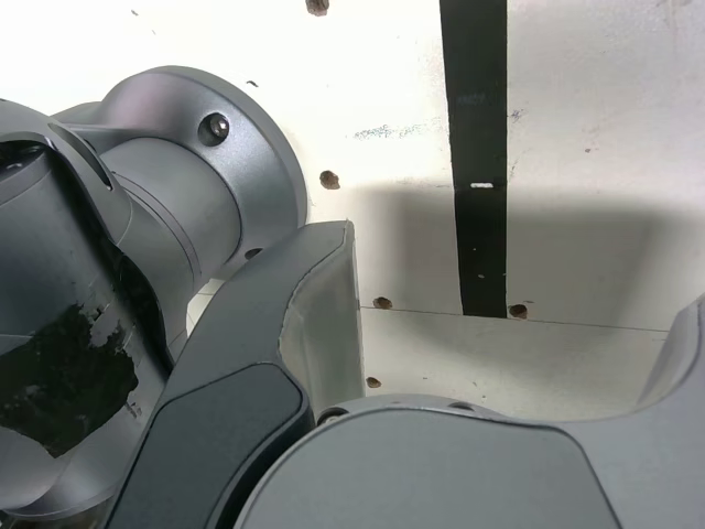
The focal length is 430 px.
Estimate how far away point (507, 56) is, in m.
0.137
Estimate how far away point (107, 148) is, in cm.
17.0
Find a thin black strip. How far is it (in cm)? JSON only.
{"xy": [474, 24], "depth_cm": 13.4}
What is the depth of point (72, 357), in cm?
11.6
